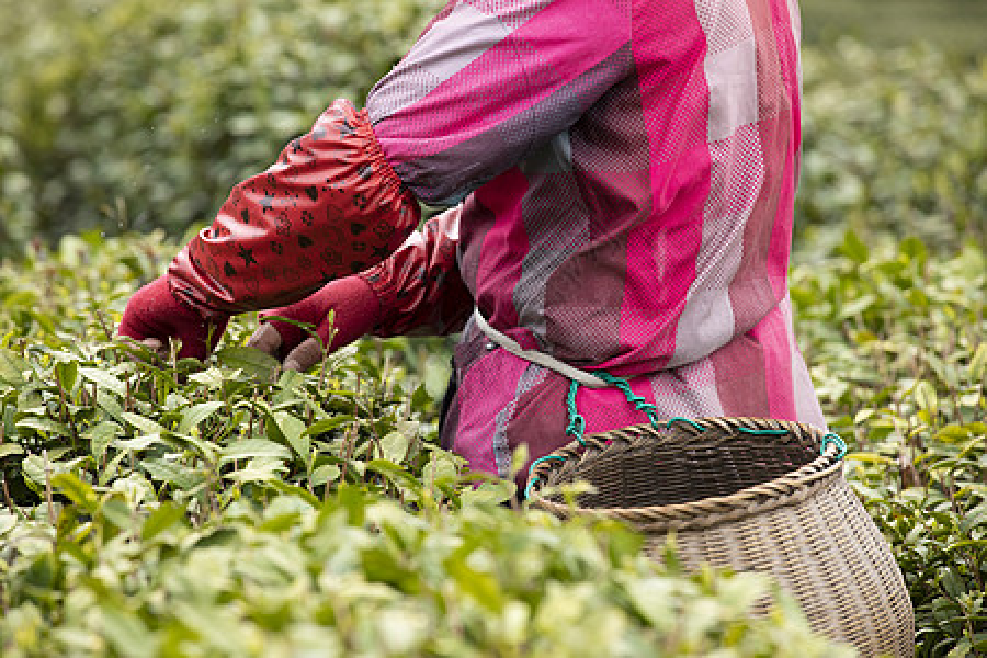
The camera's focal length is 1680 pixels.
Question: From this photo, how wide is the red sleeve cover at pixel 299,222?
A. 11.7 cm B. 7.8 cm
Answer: A

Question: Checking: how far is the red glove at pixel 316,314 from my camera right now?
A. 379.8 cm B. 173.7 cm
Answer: B

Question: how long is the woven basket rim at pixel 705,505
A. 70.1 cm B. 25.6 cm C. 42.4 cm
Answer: B

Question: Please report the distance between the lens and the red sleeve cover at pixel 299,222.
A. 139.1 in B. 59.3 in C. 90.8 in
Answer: B

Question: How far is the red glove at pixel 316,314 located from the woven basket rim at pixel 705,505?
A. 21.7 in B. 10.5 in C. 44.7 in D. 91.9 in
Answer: A

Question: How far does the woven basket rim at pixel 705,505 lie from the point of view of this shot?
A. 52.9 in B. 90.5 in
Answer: A

